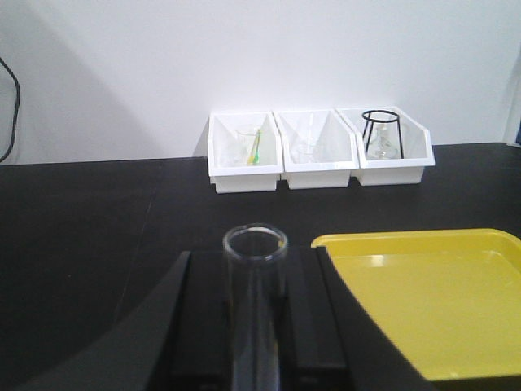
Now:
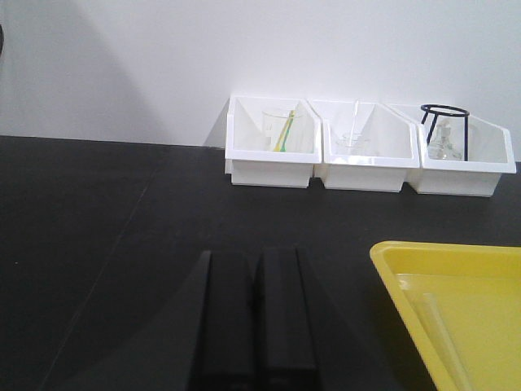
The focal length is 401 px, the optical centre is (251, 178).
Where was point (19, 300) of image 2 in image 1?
[78, 302]
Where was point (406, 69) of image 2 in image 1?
[352, 80]
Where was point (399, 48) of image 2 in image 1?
[344, 63]
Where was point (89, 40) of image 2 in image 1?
[89, 82]
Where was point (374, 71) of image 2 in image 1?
[326, 83]
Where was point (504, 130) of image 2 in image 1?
[425, 131]
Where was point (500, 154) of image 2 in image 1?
[423, 150]
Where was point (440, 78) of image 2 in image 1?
[381, 84]
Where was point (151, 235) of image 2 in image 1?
[159, 244]
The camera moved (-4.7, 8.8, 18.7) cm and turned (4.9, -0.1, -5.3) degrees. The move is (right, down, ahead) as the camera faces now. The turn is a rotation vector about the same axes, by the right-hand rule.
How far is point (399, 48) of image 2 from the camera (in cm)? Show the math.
Same point in image 1: (344, 63)
Lens distortion: small
With the camera's turn undone = (344, 63) rotated by (-4.9, 0.1, 5.3) degrees = (351, 108)
Disparity in y = 108 - 48 = 60 px
Pixels from centre = 108 - 178 = -70 px
Depth = (focal length × move down - pixels from centre × move ahead) / disparity = (401 × 8.8 - (-70) × 18.7) / 60 = (3528.8 - (-1309)) / 60 = 4837.8 / 60 = 80.6 cm
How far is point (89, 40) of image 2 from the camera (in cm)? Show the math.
Same point in image 1: (89, 82)
Lens distortion: small
With the camera's turn undone = (89, 82) rotated by (-4.9, 0.1, 5.3) degrees = (101, 103)
Disparity in y = 103 - 40 = 63 px
Pixels from centre = 103 - 178 = -75 px
Depth = (focal length × move down - pixels from centre × move ahead) / disparity = (401 × 8.8 - (-75) × 18.7) / 63 = (3528.8 - (-1402.5)) / 63 = 4931.3 / 63 = 78.3 cm
